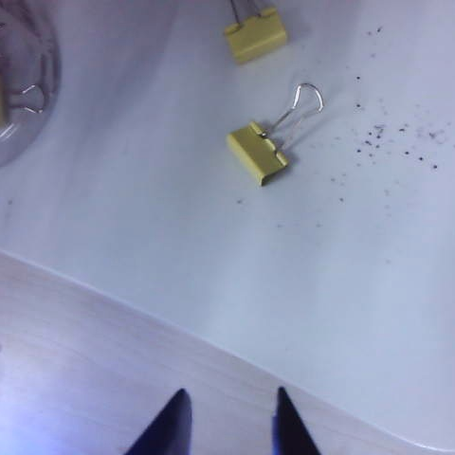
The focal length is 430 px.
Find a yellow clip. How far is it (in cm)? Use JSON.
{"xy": [254, 37], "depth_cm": 19.3}
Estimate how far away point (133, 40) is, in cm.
21.0
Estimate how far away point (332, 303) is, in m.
0.188
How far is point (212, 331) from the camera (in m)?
0.193
